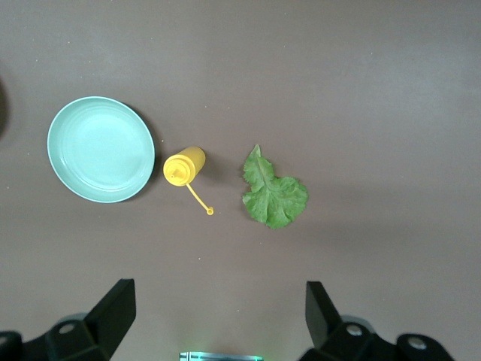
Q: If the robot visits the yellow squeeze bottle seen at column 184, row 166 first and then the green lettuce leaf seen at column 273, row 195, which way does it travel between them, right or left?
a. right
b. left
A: a
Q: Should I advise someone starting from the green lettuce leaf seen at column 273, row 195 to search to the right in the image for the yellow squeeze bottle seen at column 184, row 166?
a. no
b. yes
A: a
